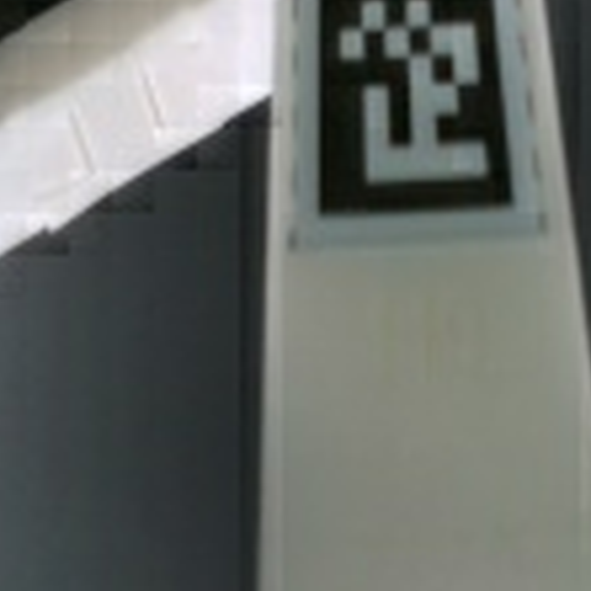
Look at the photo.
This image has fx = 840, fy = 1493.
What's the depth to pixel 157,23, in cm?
22.2 centimeters.
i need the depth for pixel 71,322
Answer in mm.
288 millimeters.
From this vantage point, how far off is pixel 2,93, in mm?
234 millimeters.
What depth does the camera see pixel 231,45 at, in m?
0.222 meters.
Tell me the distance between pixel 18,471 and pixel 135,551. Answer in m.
0.046 meters.
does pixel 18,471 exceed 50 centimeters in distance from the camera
No.
